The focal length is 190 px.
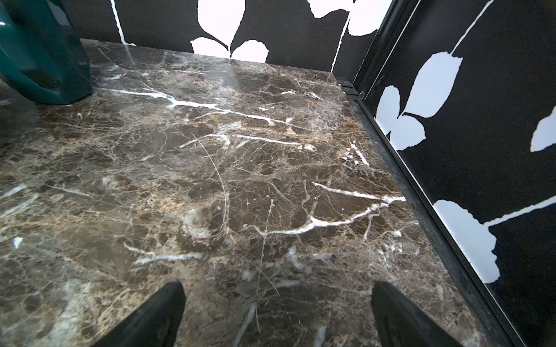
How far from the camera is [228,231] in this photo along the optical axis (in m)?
0.171

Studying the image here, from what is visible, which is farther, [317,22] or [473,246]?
[317,22]

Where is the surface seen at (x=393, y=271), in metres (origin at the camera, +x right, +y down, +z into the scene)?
(0.107, 0.079, 0.176)

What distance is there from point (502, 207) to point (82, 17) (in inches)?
24.42

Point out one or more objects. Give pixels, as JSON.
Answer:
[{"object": "dark green mug", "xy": [42, 51]}]

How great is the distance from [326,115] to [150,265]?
281mm

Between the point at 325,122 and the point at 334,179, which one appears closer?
the point at 334,179

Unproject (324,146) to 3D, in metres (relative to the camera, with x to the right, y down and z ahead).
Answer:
(0.065, -0.038, 0.260)

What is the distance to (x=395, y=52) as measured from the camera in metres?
0.367

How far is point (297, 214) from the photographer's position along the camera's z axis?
0.631 feet

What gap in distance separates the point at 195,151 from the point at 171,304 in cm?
16.0

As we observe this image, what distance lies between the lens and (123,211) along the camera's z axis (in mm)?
166

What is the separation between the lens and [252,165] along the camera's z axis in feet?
0.716

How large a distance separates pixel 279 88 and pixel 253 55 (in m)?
0.097

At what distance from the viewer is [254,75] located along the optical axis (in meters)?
0.346

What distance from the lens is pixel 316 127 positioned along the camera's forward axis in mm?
282

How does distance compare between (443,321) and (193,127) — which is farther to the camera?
(193,127)

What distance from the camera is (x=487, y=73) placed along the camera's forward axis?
24.0cm
